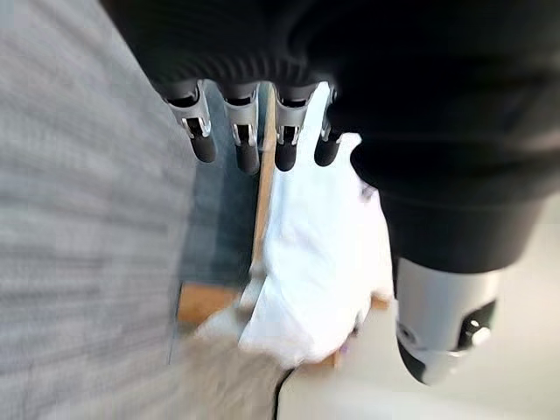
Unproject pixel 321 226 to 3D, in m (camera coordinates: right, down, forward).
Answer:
(0.109, 0.003, 0.840)

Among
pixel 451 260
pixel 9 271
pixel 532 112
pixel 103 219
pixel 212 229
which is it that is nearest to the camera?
pixel 532 112

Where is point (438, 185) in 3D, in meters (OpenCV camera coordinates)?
(0.038, -0.010, 0.069)

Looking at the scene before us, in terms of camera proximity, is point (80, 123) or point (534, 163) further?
point (80, 123)

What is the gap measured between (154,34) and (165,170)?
836mm

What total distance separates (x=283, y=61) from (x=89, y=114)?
0.736 meters

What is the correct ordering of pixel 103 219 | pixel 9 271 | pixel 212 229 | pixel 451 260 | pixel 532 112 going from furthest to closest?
pixel 212 229, pixel 103 219, pixel 9 271, pixel 451 260, pixel 532 112

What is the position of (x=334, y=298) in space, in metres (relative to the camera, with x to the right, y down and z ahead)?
(0.141, 0.214, 0.793)

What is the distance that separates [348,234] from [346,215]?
0.060m

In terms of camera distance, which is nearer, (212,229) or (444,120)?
(444,120)

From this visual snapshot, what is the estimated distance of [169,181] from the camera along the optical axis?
84.6cm

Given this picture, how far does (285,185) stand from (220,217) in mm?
340

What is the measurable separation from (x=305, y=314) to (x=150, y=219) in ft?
1.703

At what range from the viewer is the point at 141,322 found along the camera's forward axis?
761 mm

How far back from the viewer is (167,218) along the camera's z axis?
2.755 feet

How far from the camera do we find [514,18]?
46 millimetres

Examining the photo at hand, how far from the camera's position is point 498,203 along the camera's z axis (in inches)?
2.62

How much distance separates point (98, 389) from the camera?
2.126 feet

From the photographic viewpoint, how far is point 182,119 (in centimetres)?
13.6

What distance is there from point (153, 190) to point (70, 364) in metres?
0.459

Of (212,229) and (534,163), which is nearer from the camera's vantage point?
(534,163)

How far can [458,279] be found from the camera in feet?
0.296

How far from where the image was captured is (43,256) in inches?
21.45
